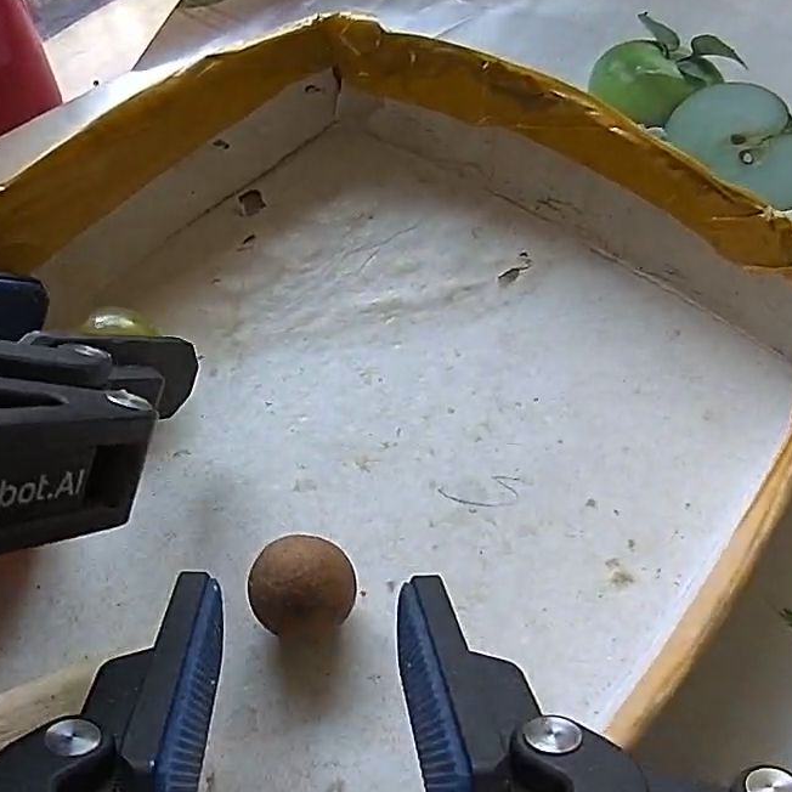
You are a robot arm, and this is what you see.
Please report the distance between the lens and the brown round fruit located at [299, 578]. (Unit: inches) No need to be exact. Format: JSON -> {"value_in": 5}
